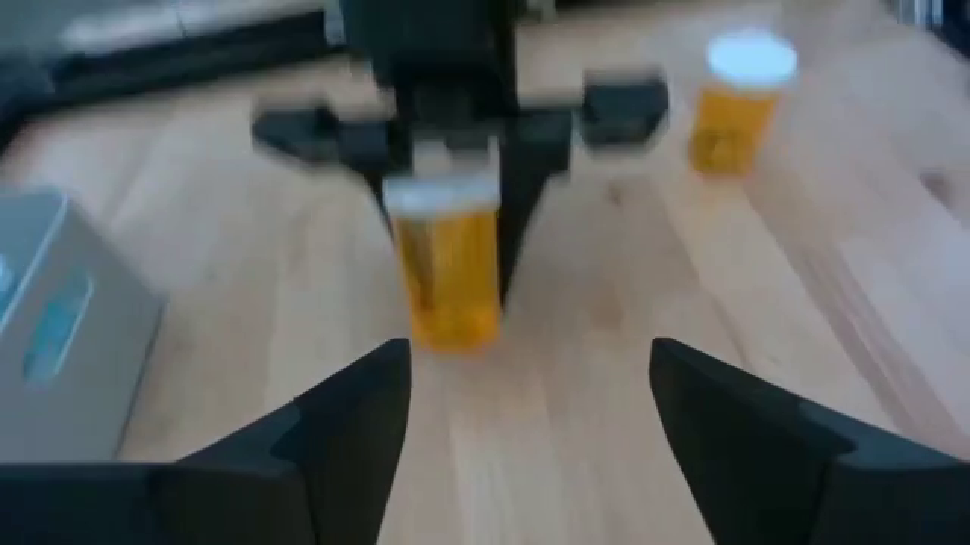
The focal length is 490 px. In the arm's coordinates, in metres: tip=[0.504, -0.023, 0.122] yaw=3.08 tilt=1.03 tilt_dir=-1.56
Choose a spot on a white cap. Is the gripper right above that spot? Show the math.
White cap: at (752, 59)
Where the gripper would land: (551, 503)
Error right in the picture ≈ 0.123 m
Error up in the picture ≈ 0.194 m
Picture right, in the arm's axes = (cos(yaw), sin(yaw)) = (cos(3.08), sin(3.08)) = (-0.998, 0.062)
Picture up, in the arm's axes = (-sin(yaw), cos(yaw)) = (-0.062, -0.998)
Move = error right × picture right + error up × picture up = 0.123 × (-0.998, 0.062) + 0.194 × (-0.062, -0.998) = (-0.135, -0.186) m
New position = tip + move = (0.504, -0.023) + (-0.135, -0.186) = (0.369, -0.209) m
Length of the move = √((-0.135)² + (-0.186)²) = 0.230 m
Lined up (within 0.02 m)? 0.230 ≥ 0.02, so no
